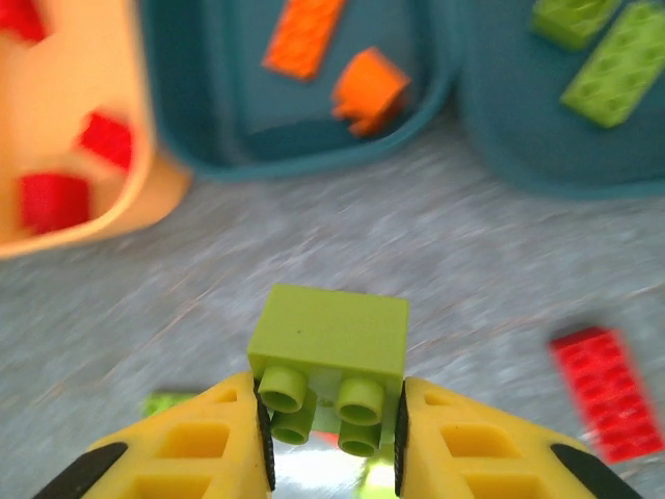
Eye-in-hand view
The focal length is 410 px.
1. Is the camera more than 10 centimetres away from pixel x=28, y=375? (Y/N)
Y
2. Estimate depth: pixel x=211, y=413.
From the lens, pixel x=211, y=413 is about 7.3 centimetres away.
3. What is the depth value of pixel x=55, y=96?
In this image, the depth of pixel x=55, y=96 is roughly 31.0 centimetres.
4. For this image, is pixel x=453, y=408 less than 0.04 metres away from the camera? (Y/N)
N
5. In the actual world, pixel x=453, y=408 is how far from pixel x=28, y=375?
The vector from pixel x=453, y=408 to pixel x=28, y=375 has a length of 35.6 centimetres.
